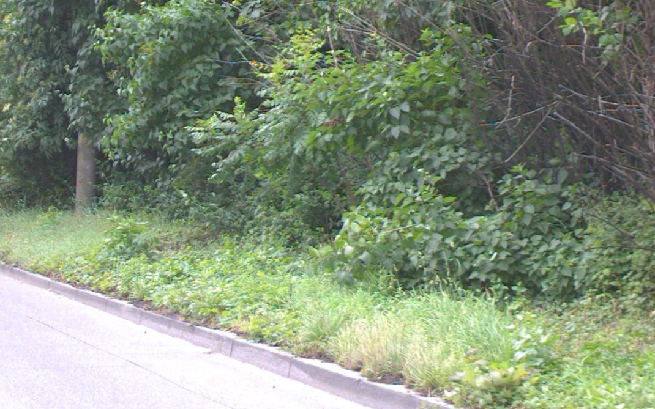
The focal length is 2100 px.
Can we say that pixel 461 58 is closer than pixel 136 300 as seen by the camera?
Yes

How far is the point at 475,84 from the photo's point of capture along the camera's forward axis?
15.7 meters

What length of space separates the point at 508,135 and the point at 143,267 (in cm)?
417

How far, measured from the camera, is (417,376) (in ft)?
39.6

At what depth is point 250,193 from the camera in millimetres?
21442

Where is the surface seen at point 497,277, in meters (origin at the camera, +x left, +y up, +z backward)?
(-1.20, -0.51, -14.91)

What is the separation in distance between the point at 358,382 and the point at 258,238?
824 centimetres

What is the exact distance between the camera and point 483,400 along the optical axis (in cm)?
1105

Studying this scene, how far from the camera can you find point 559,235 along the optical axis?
15010 millimetres

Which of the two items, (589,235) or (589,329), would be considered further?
(589,235)

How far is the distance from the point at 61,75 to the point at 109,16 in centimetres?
198

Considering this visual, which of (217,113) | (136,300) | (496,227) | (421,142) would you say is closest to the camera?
(496,227)

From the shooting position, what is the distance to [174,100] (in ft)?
69.8

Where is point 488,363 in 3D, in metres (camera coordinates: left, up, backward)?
(-0.84, -0.83, -11.10)

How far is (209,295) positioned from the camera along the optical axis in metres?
17.3

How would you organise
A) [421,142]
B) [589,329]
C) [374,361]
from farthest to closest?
[421,142] → [589,329] → [374,361]

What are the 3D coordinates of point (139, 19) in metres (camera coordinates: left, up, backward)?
(1.92, 1.88, -21.40)

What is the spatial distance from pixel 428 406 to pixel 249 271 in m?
6.49

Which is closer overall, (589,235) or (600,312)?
(600,312)

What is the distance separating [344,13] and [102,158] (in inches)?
334

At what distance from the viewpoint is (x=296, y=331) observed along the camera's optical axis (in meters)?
14.5

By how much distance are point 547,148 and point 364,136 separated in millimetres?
1613

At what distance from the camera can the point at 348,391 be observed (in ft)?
42.2
